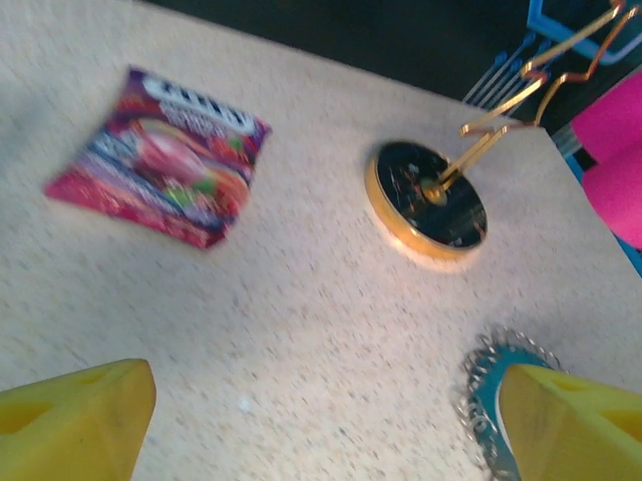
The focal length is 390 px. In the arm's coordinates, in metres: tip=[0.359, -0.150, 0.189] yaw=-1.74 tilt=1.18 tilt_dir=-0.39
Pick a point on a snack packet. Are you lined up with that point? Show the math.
Snack packet: pixel (168, 164)
Spot straight below the gripper: (187, 468)
Offset right in the image ≈ -0.061 m
Offset up in the image ≈ 0.188 m
Image right, in the arm's axes = (cos(yaw), sin(yaw)) = (cos(-1.74), sin(-1.74)) = (-0.168, -0.986)
Image up, in the arm's axes = (-sin(yaw), cos(yaw)) = (0.986, -0.168)
Move = offset right × image right + offset up × image up = -0.061 × (-0.168, -0.986) + 0.188 × (0.986, -0.168) = (0.196, 0.029) m
New position = tip + move = (0.359, -0.150) + (0.196, 0.029) = (0.555, -0.121) m
Distance to move = √(0.196² + 0.029²) = 0.198 m
Lined up (within 0.02 m)? 0.198 ≥ 0.02, so no
